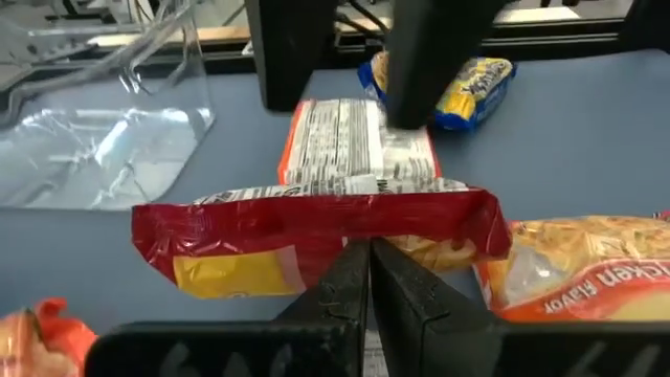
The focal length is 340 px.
Prompt: is the red packet at (314, 225) behind the spot at (80, 150) depth-wise
Answer yes or no.
Response: No.

Prompt: How distant is the red packet at (314, 225) from the spot at (639, 84)? (Unit: inches) Digits only.
Response: 14.9

Prompt: Please report the distance between the lens and the spot at (639, 84). (Unit: inches) Digits only.
Response: 12.4

